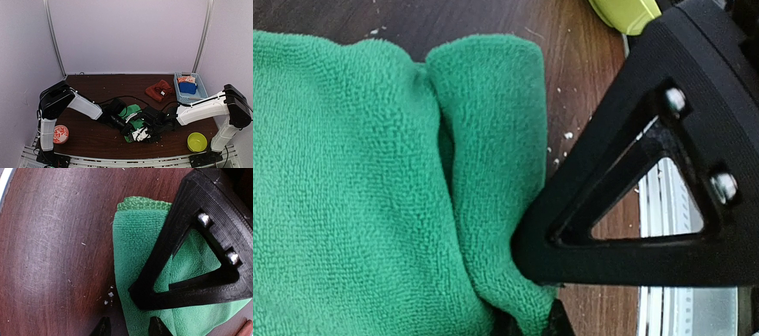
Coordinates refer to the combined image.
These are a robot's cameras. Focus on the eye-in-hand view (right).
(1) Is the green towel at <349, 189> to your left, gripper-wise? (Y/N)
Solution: Y
